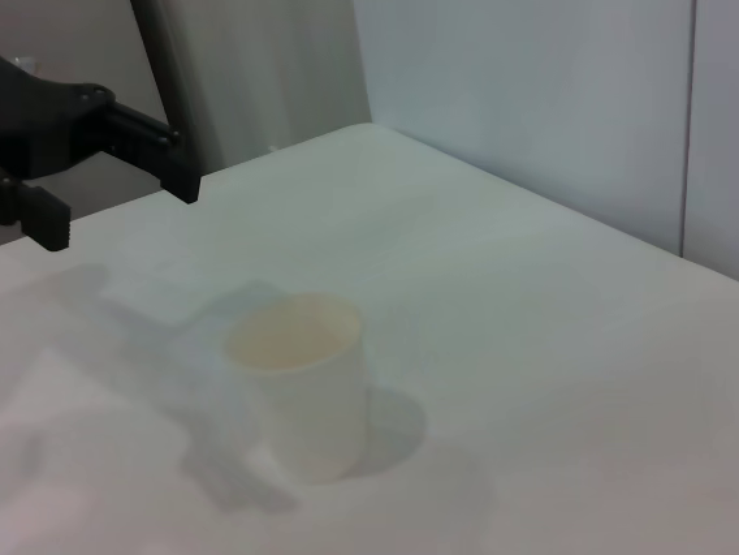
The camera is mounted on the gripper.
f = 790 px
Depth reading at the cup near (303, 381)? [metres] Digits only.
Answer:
0.375
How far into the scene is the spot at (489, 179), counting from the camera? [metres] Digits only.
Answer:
0.711
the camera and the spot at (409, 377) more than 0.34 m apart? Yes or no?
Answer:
yes
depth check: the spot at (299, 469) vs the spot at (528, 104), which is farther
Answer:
spot at (528, 104)
